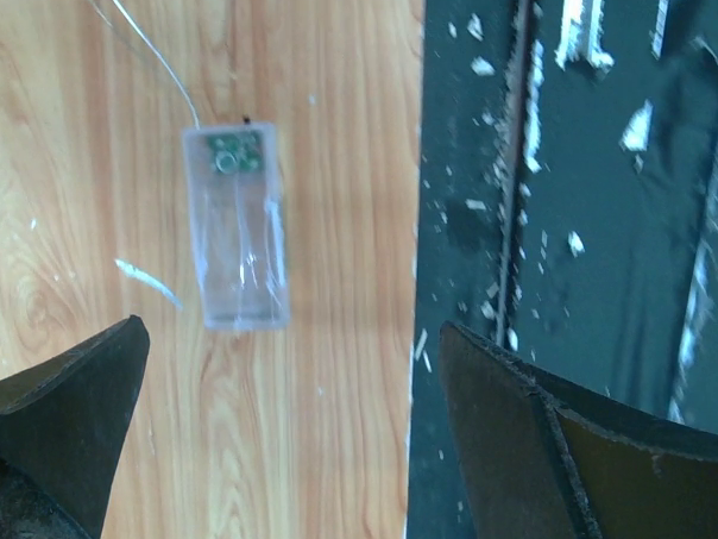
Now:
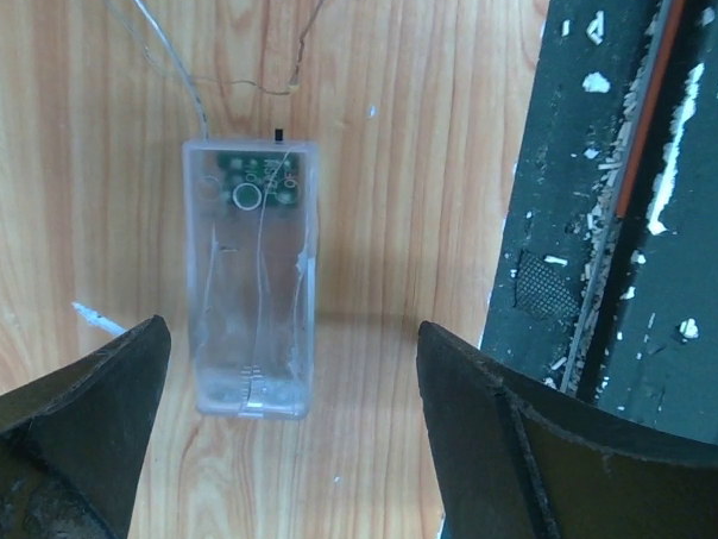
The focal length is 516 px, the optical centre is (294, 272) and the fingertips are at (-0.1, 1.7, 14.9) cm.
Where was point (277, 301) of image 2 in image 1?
[253, 239]
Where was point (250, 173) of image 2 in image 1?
[228, 148]
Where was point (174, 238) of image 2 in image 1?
[182, 203]
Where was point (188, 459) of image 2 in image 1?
[205, 382]
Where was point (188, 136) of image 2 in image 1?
[186, 128]
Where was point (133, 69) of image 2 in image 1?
[149, 89]
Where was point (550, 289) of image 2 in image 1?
[476, 230]
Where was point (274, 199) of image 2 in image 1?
[246, 164]
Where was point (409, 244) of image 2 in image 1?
[349, 187]
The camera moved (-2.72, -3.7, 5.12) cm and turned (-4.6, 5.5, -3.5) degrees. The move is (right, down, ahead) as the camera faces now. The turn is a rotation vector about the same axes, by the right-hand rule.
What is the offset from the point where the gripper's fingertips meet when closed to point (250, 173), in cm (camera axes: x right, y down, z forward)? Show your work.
In image 1: (228, 148)
Lens distortion: small
Corrected for the turn = (228, 148) rotated by (4.6, -5.5, 3.5) degrees = (184, 95)
Parallax in y = 95 - 173 = -78 px
Pixels from centre = 95 - 272 = -177 px
Depth = (focal length * move down - pixels from centre * move ahead) / parallax = (516 * (-3.7) - (-177) * 5.12) / (-78) = (-1909.2 - (-906.24)) / (-78) = -1002.96 / (-78) = 12.9 cm
Right of the camera = (x - centre x) * depth / focal length = (250 - 294) * 12.9 / 516 = -1.1 cm
Down from the camera = (y - centre y) * depth / focal length = (173 - 272) * 12.9 / 516 = -2.5 cm
From the fingertips = (right, down, depth) - fingertips = (-1.1, -2.5, 12.9) - (-0.1, 1.7, 14.9) = (-1.0, -4.2, -2.0) cm
If I closed now, would that point be between the fingertips? no
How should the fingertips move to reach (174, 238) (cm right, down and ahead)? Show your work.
In image 1: (182, 203)
Lens distortion: small
Corrected for the turn = (182, 203) rotated by (4.6, -5.5, 3.5) degrees = (133, 149)
Parallax in y = 149 - 238 = -89 px
Pixels from centre = 149 - 272 = -123 px
Depth = (focal length * move down - pixels from centre * move ahead) / parallax = (516 * (-3.7) - (-123) * 5.12) / (-89) = (-1909.2 - (-629.76)) / (-89) = -1279.44 / (-89) = 14.4 cm
Right of the camera = (x - centre x) * depth / focal length = (174 - 294) * 14.4 / 516 = -3.3 cm
Down from the camera = (y - centre y) * depth / focal length = (238 - 272) * 14.4 / 516 = -0.9 cm
From the fingertips = (right, down, depth) - fingertips = (-3.3, -0.9, 14.4) - (-0.1, 1.7, 14.9) = (-3.2, -2.6, -0.5) cm
If I closed now, would that point be between the fingertips? no
